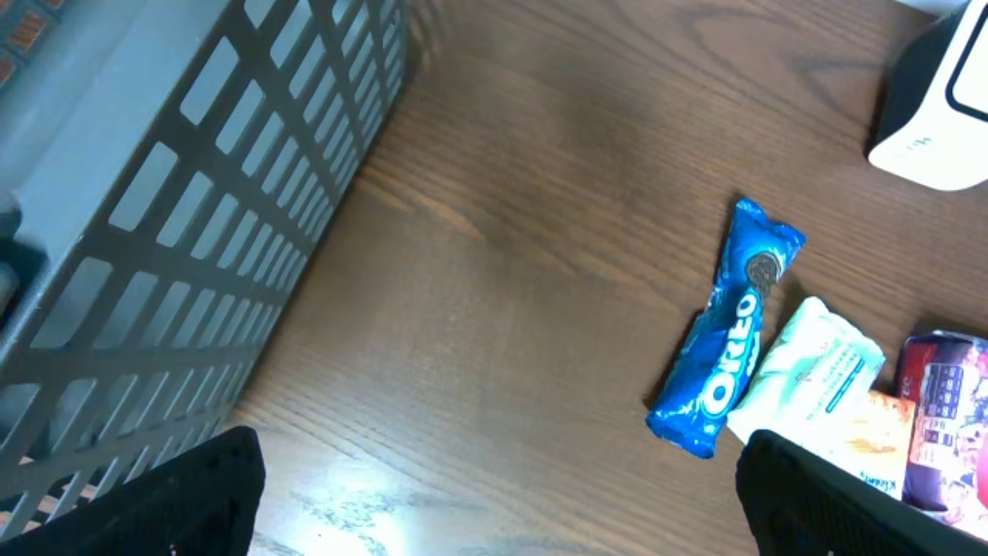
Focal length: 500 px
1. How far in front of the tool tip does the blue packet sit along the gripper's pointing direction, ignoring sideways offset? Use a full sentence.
Along the tool axis, the blue packet sits beyond the tool tip by 21.4 centimeters.
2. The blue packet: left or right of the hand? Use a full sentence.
The lateral correction needed for the blue packet is to the right.
